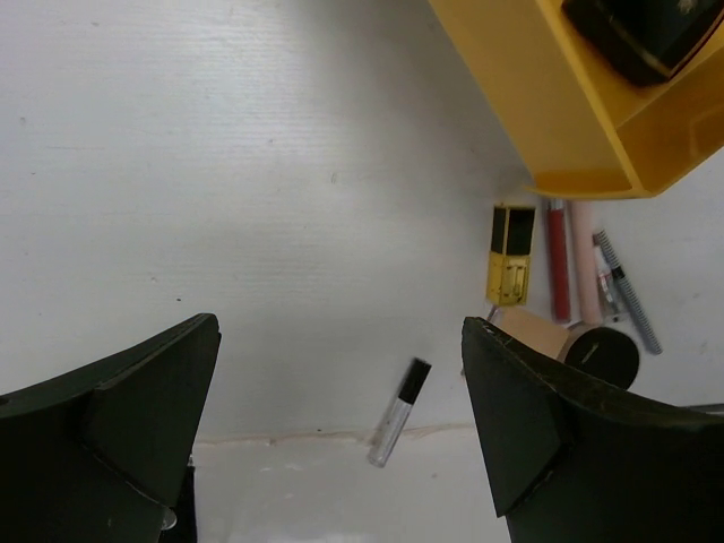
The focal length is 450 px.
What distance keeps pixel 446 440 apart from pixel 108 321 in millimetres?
275

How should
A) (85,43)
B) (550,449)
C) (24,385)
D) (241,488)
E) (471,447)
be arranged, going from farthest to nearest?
(471,447)
(241,488)
(24,385)
(85,43)
(550,449)

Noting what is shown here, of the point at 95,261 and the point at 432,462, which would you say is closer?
the point at 95,261

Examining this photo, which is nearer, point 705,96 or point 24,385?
point 705,96

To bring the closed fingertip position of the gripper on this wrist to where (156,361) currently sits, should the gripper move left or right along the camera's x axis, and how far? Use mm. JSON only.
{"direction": "left", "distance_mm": 42}

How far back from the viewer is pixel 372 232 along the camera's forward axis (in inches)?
12.70

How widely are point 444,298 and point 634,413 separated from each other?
0.903ft

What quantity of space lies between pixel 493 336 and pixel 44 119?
30.0 centimetres

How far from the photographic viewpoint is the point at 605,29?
20.3cm

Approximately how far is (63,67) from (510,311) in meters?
0.348

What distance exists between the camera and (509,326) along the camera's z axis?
0.350m

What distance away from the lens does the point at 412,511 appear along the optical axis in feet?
1.231

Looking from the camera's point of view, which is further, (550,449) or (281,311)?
(281,311)

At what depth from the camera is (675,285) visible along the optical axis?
14.76 inches

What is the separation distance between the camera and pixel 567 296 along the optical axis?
0.350m

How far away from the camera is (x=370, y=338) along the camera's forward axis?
13.37 inches

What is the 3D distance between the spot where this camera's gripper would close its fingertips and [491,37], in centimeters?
13.2

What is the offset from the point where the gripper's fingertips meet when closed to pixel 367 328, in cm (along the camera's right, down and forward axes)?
(1.6, 2.3, 18.8)

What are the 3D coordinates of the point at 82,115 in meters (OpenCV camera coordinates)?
(-0.171, -0.101, 0.277)

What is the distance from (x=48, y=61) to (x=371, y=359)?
28.9 cm

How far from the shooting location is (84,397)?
0.261ft

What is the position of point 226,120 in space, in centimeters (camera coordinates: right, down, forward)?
(-8.3, -10.2, 29.1)

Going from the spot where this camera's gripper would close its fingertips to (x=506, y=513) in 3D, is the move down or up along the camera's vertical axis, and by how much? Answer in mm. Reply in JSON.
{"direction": "down", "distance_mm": 40}

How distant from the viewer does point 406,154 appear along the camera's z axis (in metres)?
0.315

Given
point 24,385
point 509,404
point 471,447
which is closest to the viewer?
point 509,404

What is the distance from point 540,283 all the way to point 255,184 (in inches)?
9.13

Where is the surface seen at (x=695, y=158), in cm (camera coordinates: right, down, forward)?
(12.2, -4.2, 15.6)
